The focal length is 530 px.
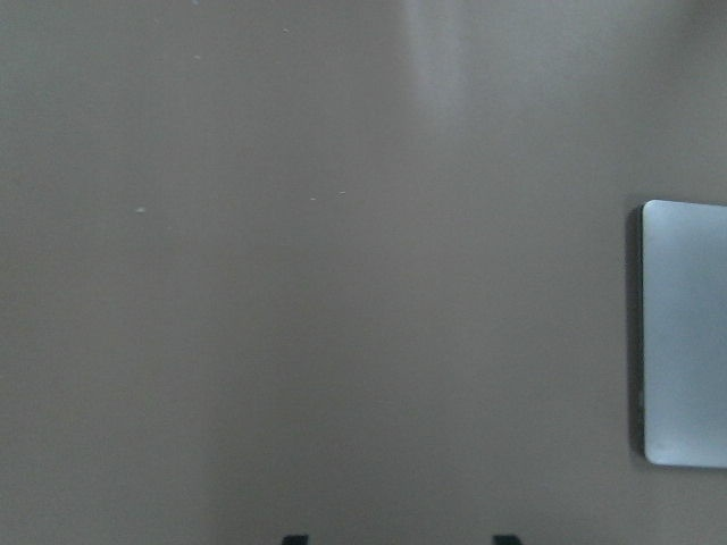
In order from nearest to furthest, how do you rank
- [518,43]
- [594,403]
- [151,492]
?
1. [151,492]
2. [594,403]
3. [518,43]

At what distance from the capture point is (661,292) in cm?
42.6

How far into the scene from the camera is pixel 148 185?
407 millimetres

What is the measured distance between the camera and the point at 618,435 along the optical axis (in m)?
0.42

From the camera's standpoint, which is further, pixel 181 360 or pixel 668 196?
pixel 668 196

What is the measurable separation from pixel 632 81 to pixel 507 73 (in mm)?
110

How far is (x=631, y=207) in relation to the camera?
439 millimetres

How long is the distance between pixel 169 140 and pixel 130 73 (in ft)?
0.21

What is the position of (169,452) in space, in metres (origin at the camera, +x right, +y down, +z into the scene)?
(-0.143, 0.130, 0.388)

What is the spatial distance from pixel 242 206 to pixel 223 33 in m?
0.14

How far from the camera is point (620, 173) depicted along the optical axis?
1.451ft

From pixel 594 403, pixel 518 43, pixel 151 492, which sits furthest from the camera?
pixel 518 43

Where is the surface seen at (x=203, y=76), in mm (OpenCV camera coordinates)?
(-128, -159, 422)

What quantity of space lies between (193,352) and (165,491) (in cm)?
10.2

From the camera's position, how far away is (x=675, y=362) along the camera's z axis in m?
0.42

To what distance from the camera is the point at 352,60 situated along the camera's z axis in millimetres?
434

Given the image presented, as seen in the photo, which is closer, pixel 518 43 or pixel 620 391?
pixel 620 391

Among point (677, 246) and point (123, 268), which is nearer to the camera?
point (123, 268)

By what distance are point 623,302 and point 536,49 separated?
22.4 cm

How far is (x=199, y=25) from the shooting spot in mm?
427

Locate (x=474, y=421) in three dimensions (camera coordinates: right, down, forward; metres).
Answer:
(0.085, 0.113, 0.409)

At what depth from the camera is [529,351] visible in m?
0.42

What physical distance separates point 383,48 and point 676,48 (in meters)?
0.26
